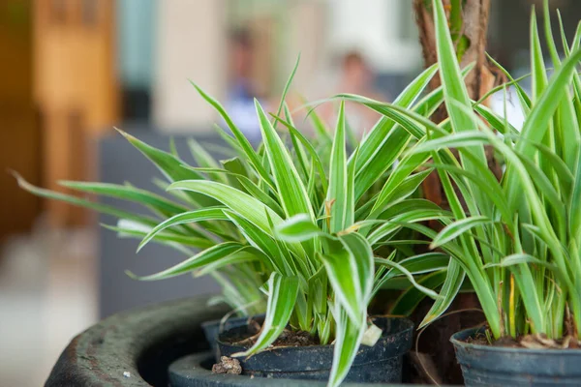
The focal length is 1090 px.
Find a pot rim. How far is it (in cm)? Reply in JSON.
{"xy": [332, 346], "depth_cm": 71.0}
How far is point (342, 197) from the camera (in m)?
0.706
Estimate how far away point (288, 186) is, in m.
0.727
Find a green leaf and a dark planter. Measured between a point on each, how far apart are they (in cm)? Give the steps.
Green leaf: pixel (82, 203), depth ≈ 82.6 cm
Dark planter: pixel (322, 357), depth ≈ 70.6 cm
Gap across the image ≈ 20.3 cm
Depth gap = 82.6 − 70.6 = 12.0 cm
Straight-line distance = √(gap across the image² + depth gap²) = √(20.3² + 12.0²) = 23.6 cm
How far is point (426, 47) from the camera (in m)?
0.886
